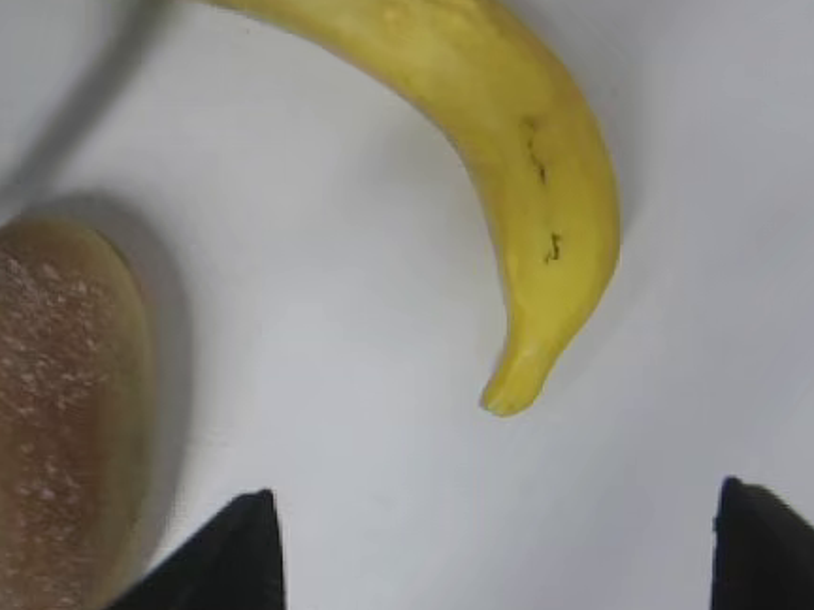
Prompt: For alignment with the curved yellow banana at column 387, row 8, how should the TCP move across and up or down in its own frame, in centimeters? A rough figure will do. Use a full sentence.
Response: In gripper coordinates, pointing the fingers straight at the curved yellow banana at column 387, row 8 calls for a shift of 3 cm to the left and 6 cm up.

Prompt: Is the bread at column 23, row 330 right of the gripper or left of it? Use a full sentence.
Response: To bring the tool in line with the bread at column 23, row 330, nudge it left.

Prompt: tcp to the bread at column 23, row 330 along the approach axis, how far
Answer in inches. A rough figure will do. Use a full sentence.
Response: For the fingertips to be even with the bread at column 23, row 330, the arm must advance 5 in.

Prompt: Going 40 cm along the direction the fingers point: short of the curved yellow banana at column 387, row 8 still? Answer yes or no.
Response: no

